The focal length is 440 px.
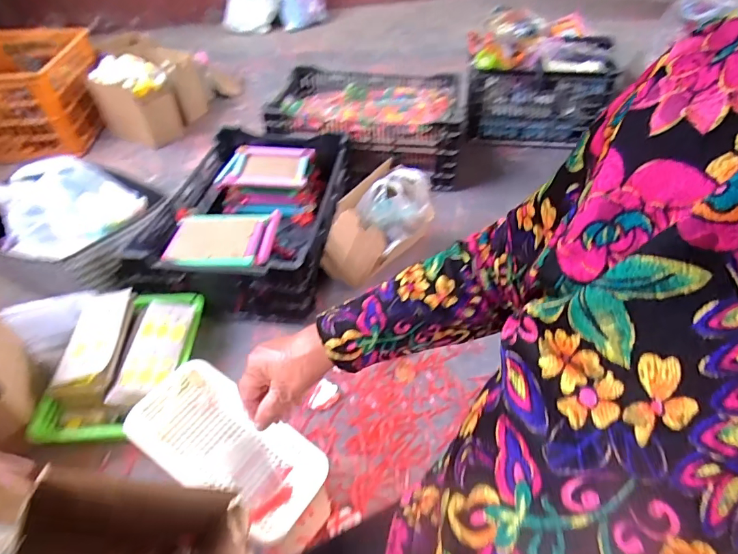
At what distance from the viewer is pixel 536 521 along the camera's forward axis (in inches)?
7.71

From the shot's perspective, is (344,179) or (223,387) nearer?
(223,387)

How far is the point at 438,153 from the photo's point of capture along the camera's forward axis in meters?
1.360

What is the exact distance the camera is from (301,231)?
4.295ft

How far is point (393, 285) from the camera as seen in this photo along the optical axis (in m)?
0.433

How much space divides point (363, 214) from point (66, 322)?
70.0cm

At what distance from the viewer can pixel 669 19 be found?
144.5 centimetres

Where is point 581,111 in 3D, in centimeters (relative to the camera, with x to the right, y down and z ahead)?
(77.4, -59.9, 157.6)

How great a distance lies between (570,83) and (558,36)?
0.535ft

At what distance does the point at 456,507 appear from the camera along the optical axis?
23.6 cm

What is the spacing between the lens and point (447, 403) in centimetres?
88.5

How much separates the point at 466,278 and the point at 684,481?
0.264 m

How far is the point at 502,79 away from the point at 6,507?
166.4 cm

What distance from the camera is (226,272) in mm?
947

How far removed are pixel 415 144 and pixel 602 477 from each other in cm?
127.0

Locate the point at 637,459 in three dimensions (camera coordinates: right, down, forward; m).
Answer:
(0.108, 0.074, 0.174)

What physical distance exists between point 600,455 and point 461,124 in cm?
124.7

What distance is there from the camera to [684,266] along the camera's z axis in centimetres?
16.0

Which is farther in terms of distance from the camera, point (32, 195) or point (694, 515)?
point (32, 195)

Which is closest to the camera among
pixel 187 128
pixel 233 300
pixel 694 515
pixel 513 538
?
pixel 694 515

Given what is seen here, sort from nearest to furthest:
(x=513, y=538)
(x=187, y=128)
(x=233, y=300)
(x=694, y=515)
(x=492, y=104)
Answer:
1. (x=694, y=515)
2. (x=513, y=538)
3. (x=233, y=300)
4. (x=492, y=104)
5. (x=187, y=128)

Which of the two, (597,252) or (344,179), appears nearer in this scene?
(597,252)

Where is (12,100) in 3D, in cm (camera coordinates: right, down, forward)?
(-121.5, -60.2, 155.5)
